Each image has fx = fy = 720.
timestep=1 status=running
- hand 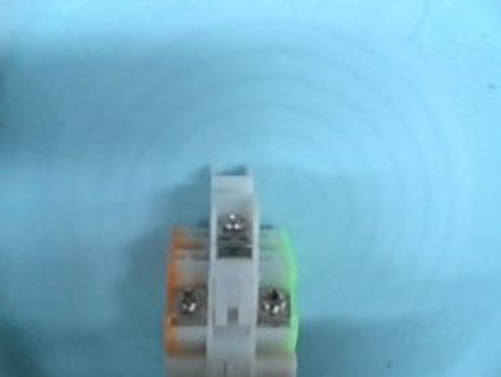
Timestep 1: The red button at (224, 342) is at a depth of 0.16 m.
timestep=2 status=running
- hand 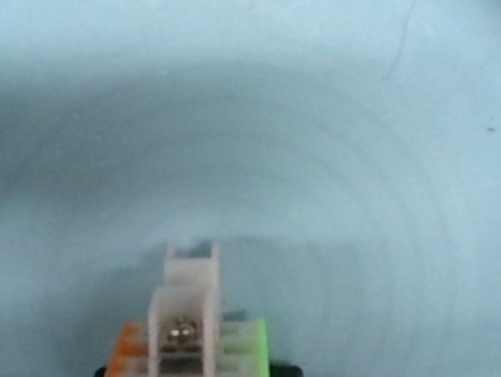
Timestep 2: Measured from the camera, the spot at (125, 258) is 0.16 m away.
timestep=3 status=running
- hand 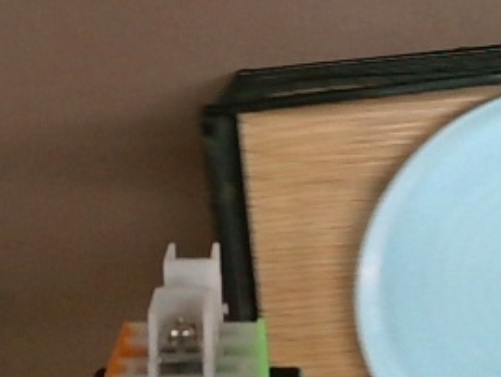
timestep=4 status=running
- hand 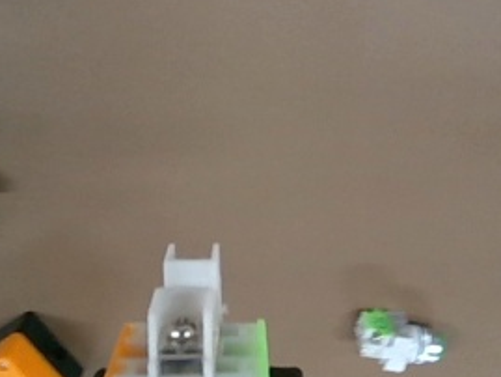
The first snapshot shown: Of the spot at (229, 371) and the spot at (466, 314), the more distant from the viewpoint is the spot at (466, 314).
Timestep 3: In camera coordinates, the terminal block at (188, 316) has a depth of 0.13 m.
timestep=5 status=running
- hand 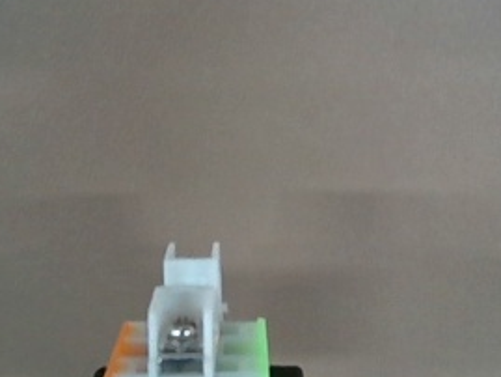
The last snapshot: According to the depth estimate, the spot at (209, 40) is 0.17 m from the camera.
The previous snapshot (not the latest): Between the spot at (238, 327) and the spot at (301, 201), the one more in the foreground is the spot at (238, 327).
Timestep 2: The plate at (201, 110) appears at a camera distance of 0.15 m.
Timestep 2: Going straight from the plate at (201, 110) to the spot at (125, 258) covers 0.04 m.
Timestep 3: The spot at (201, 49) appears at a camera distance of 0.48 m.
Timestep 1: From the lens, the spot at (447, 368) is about 0.21 m away.
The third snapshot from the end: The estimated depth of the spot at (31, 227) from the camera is 0.50 m.
